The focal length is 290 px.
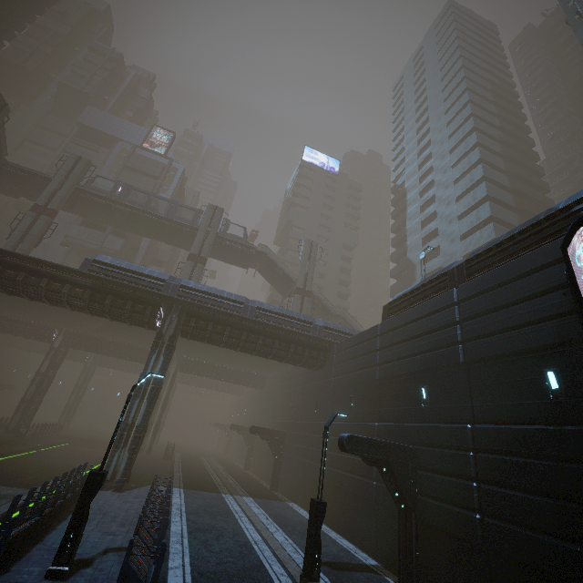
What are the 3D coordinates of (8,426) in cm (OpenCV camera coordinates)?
(-3023, 1446, 3116)

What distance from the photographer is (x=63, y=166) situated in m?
33.8

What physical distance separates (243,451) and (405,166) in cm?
5403

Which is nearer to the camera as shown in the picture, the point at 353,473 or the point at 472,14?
the point at 353,473

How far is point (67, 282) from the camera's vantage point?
19969 mm

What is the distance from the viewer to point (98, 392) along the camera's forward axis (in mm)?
66562

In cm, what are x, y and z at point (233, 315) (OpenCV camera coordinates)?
(-444, 185, 2239)

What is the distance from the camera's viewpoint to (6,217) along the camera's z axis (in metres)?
45.5

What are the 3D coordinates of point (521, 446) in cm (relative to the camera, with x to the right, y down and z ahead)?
(728, 492, 923)

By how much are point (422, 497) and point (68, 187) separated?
42474 millimetres

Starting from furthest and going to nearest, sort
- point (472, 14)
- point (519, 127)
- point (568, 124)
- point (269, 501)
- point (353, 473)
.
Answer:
1. point (568, 124)
2. point (472, 14)
3. point (519, 127)
4. point (269, 501)
5. point (353, 473)

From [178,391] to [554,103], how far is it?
107 meters

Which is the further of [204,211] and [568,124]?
[568,124]

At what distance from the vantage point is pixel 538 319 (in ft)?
32.4

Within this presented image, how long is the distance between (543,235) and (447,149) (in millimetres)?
37601

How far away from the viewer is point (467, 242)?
32.8 meters

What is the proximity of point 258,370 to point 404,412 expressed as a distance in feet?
90.9

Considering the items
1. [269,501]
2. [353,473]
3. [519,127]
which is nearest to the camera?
[353,473]

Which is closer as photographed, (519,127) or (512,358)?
(512,358)

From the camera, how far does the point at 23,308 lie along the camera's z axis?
30.8 m

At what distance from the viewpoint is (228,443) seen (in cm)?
5319

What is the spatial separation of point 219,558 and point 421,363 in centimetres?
1165

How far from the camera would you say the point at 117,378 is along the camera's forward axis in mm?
66125
